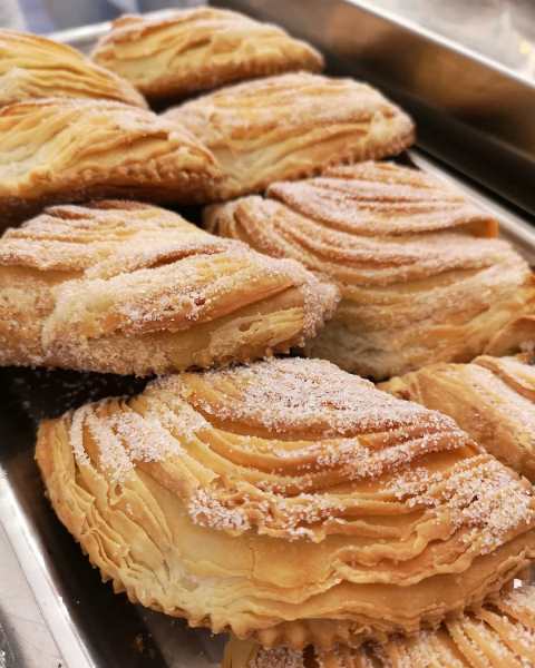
1. Say which is nearer to the lens: the pastry at (291, 128) or point (42, 339).
point (42, 339)
2. distance camera point (25, 467)
roughly 39.6 centimeters
3. Camera-to-point (427, 207) range?
roughly 44.9 centimeters
